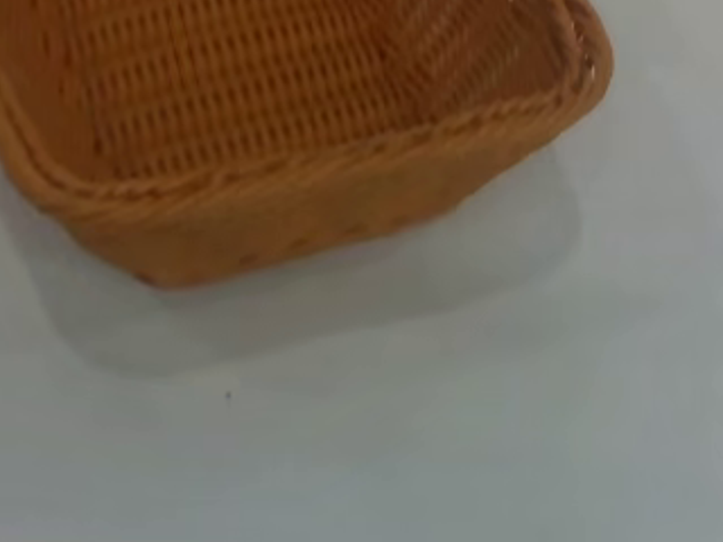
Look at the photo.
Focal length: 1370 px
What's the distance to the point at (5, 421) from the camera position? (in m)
Its depth is about 0.459 metres.
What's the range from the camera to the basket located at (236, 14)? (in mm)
Somewhere near 559 millimetres.
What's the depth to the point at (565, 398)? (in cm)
Roughly 48.1 centimetres.
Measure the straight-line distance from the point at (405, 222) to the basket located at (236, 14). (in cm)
Around 12.5 centimetres, point to point.
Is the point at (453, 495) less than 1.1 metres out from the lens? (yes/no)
Yes.
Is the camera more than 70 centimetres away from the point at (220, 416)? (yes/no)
No.
